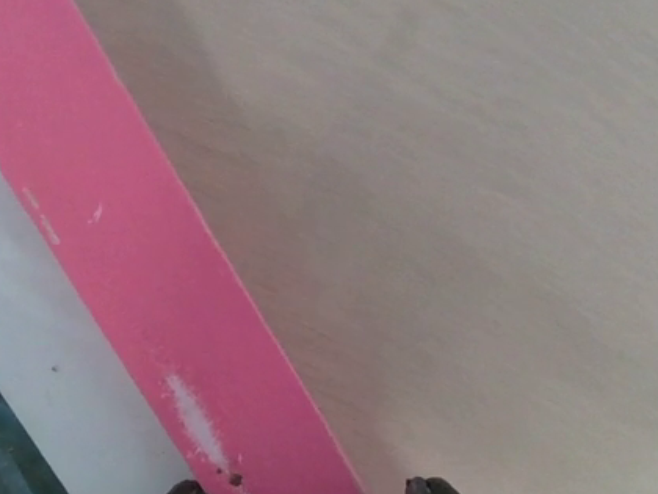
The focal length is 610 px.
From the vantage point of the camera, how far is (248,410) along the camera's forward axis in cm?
9.2

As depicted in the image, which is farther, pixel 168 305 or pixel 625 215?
pixel 625 215

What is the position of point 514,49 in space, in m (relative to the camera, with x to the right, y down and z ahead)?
(0.034, -0.037, 0.118)

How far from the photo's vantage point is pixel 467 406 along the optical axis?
11.4 cm

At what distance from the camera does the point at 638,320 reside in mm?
122

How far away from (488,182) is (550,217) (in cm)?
1.4

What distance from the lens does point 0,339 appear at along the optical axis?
0.10 m

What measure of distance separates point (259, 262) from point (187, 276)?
18 millimetres

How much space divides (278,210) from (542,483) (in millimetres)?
73

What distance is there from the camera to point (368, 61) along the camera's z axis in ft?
0.37

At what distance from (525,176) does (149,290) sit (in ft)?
0.24

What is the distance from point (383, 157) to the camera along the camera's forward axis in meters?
0.11

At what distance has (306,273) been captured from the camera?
10.9 cm

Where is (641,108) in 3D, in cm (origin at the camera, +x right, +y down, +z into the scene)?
(6.1, -2.7, 12.3)

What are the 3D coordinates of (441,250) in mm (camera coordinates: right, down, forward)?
(21, 1, 114)

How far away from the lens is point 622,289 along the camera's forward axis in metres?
0.12

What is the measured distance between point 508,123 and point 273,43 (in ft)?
0.15

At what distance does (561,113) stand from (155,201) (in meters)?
0.08

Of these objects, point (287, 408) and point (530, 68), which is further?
point (530, 68)

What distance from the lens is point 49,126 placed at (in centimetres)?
9.1
